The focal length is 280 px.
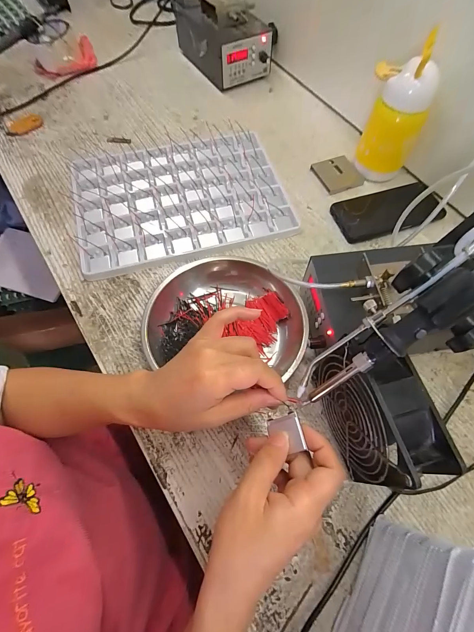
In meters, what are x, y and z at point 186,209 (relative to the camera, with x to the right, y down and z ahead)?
(-0.073, -0.153, 0.446)

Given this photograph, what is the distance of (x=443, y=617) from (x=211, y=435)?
22.1 centimetres

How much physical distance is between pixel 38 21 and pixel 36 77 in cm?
8.8

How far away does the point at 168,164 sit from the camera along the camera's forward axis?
0.49 meters

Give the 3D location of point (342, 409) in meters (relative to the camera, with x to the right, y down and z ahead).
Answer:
(0.101, 0.092, 0.260)

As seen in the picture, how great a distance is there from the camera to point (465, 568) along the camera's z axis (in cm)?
15.3

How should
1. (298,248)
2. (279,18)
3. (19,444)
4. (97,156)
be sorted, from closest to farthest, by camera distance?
(19,444)
(298,248)
(97,156)
(279,18)

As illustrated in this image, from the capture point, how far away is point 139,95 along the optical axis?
23.76 inches

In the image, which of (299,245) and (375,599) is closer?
(375,599)

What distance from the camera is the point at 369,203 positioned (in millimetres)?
535

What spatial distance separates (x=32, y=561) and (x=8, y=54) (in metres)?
0.86

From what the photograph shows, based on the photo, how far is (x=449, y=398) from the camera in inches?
12.42

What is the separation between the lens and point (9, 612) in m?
0.18

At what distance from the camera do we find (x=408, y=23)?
0.55 metres

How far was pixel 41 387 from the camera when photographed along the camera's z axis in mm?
284

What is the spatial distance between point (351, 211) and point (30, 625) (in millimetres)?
650

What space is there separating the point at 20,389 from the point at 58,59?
0.66 m

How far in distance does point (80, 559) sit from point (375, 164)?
60.7 centimetres

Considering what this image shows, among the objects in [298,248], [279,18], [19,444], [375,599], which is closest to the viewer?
[375,599]

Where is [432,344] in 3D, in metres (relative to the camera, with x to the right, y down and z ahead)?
(0.237, 0.038, 0.335)

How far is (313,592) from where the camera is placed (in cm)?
23.3

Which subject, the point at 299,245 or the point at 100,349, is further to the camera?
the point at 299,245

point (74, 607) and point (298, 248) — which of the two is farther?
point (298, 248)
